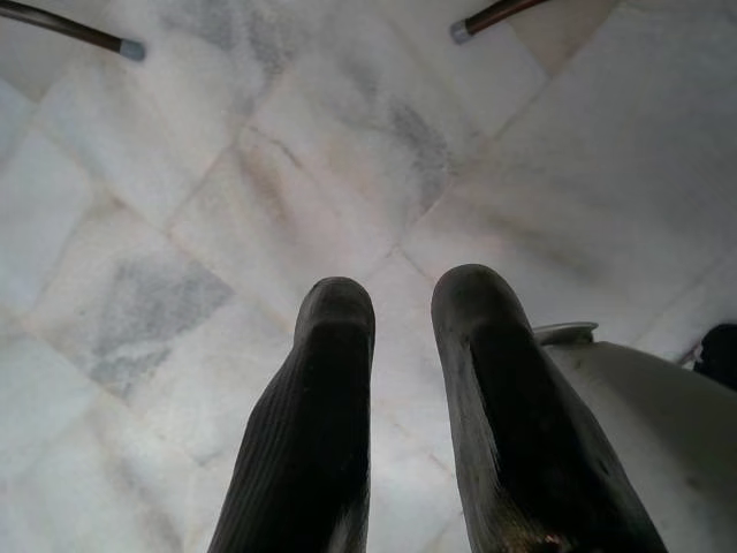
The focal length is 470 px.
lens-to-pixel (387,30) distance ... 63.1 cm.
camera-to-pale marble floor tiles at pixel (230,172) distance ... 66.6 cm.
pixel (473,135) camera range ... 62.6 cm.
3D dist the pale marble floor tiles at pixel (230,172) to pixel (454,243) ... 32.9 cm.
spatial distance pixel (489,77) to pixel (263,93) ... 31.0 cm.
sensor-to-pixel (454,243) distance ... 63.8 cm.
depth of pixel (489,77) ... 62.5 cm.
